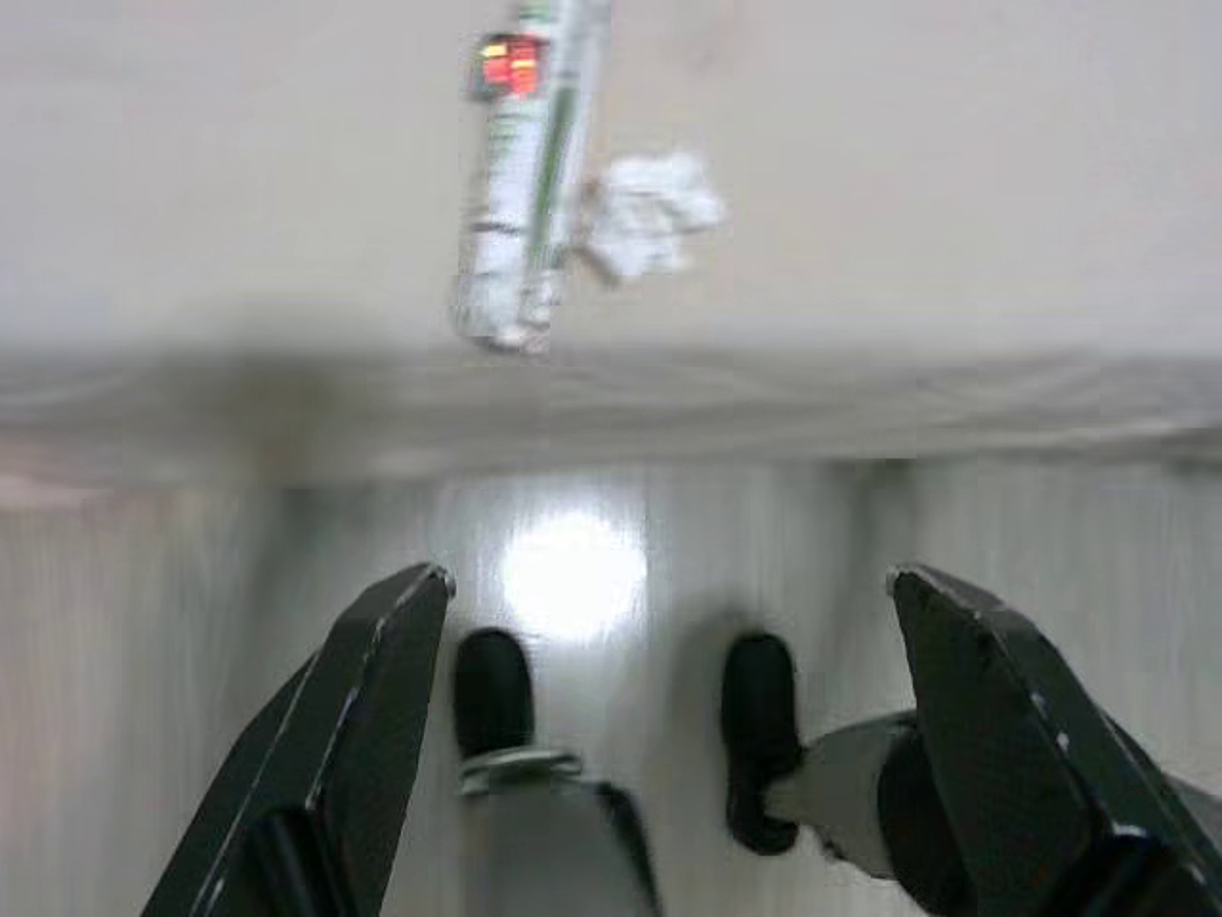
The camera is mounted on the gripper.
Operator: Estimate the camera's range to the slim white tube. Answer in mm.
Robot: ~271mm.
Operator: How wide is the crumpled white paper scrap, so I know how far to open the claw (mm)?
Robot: ~52mm.
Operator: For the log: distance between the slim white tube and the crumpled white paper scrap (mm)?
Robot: ~44mm.
